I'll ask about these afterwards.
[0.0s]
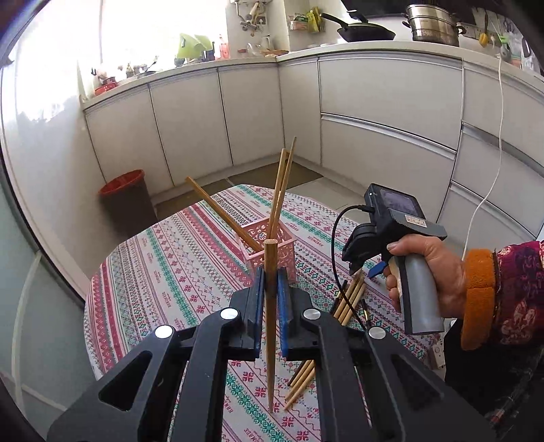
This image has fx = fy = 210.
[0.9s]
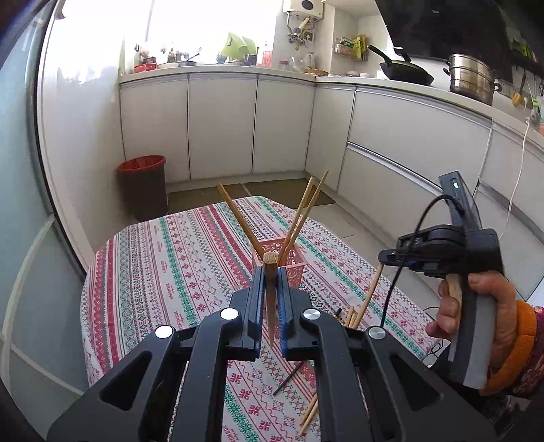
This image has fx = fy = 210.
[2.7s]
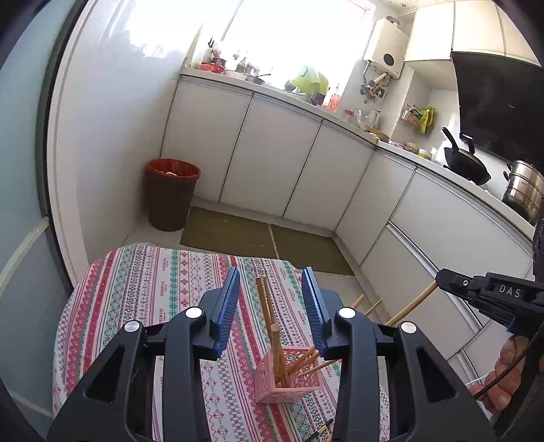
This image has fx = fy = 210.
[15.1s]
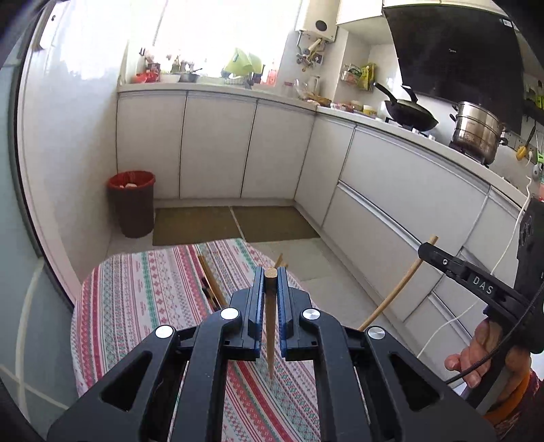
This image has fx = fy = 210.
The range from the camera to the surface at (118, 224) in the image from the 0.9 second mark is 31.7 inches.
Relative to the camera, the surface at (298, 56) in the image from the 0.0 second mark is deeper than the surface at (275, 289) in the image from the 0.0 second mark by 30.0 inches.
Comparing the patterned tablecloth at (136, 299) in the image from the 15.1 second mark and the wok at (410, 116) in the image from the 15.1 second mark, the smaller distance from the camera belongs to the patterned tablecloth.
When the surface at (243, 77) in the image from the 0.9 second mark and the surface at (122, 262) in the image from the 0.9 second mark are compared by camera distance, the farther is the surface at (243, 77) in the image from the 0.9 second mark.
